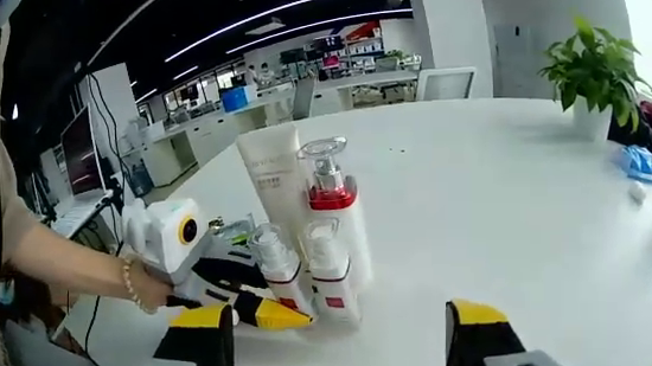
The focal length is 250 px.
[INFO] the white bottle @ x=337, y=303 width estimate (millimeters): 30
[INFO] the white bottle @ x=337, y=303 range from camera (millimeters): 195
